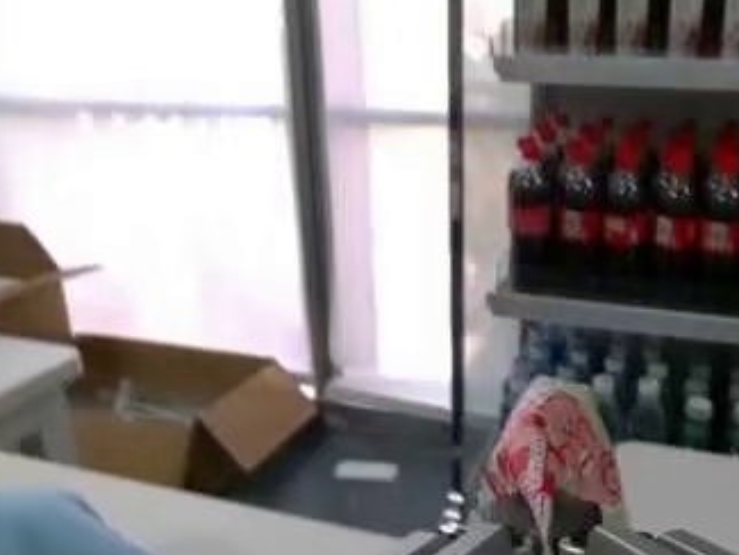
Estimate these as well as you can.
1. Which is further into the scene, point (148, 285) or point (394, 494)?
Point (148, 285)
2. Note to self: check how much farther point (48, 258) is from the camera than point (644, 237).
123 cm
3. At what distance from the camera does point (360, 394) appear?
213 cm
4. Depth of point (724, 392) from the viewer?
116 cm
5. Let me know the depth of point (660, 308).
106 cm
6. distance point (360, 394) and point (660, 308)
119 cm
